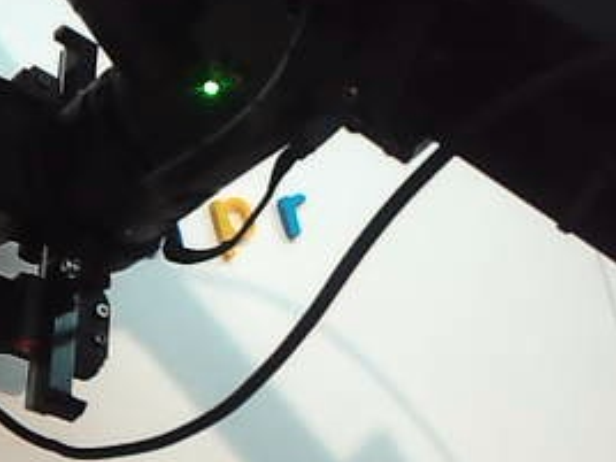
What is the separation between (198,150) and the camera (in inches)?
13.13

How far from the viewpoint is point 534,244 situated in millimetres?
673

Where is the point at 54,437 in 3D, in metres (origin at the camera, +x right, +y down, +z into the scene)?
(-0.115, 0.093, 0.458)

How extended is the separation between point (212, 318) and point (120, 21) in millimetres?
233

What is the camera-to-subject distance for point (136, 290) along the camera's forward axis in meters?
0.51

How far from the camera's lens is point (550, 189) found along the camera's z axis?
0.27 m

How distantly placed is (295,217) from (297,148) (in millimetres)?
233

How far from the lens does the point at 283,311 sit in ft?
1.81

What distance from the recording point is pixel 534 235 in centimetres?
67.6

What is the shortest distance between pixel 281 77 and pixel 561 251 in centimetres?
42.4

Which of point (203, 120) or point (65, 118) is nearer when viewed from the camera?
point (203, 120)

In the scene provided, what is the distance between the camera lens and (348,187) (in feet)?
1.99

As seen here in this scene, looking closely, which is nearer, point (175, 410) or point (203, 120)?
point (203, 120)

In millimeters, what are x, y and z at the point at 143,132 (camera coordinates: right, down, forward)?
(-53, -32, 338)

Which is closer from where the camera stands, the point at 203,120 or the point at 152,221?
the point at 203,120

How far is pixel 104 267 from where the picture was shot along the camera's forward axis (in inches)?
15.05

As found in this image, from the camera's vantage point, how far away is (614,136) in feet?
0.84

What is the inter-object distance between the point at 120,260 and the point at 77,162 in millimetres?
46

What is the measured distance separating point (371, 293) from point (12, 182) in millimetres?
273

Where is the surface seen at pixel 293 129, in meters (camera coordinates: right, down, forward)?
(-0.005, -0.030, 0.325)

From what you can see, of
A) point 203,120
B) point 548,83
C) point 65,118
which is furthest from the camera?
point 65,118

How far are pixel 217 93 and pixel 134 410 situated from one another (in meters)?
0.22

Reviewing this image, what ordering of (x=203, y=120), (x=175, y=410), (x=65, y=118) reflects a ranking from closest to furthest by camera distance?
(x=203, y=120)
(x=65, y=118)
(x=175, y=410)
